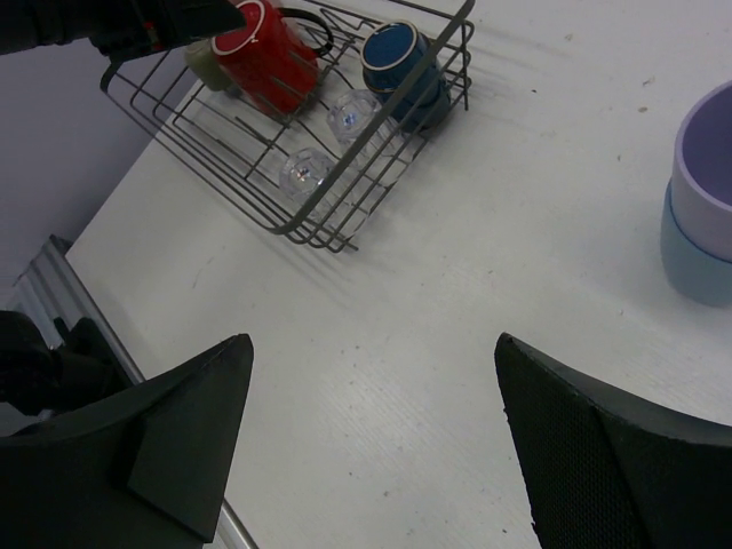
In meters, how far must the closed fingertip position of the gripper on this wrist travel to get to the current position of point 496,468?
0.229

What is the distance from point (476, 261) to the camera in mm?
381

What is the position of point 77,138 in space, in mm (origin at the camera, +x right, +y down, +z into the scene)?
(-422, -202, 629)

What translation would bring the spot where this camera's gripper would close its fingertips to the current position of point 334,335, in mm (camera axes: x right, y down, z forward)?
(-36, 32, 266)

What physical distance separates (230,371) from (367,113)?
29.0 cm

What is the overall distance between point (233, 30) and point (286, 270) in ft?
0.729

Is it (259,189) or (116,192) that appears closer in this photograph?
(259,189)

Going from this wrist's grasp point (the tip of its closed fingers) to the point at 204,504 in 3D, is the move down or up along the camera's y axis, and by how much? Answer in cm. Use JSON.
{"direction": "down", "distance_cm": 3.7}

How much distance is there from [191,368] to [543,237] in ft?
1.040

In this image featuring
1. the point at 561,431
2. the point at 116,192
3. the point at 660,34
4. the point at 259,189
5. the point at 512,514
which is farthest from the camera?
the point at 116,192

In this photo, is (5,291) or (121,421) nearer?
(121,421)

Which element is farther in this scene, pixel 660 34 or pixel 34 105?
pixel 34 105

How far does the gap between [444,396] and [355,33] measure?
17.23 inches

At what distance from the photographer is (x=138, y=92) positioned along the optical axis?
25.32 inches

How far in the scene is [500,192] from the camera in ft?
1.285

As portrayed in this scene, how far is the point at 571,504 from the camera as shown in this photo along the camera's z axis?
9.3 centimetres

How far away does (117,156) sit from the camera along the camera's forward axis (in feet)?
2.219

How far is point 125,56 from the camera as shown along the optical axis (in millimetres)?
367

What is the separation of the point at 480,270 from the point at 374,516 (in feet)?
0.702

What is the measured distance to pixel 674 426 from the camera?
75mm

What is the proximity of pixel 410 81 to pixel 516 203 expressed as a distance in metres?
0.134

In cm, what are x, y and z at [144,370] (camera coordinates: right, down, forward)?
(-26.1, 10.0, 50.6)

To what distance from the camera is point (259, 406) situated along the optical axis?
0.425m

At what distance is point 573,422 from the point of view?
92mm

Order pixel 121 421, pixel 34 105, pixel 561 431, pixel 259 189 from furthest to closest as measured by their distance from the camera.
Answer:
pixel 34 105 > pixel 259 189 > pixel 561 431 > pixel 121 421

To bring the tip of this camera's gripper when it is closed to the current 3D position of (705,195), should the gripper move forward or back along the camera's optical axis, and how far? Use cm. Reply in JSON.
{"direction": "forward", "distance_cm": 4.0}

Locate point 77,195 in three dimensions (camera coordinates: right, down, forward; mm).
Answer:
(-447, -130, 668)
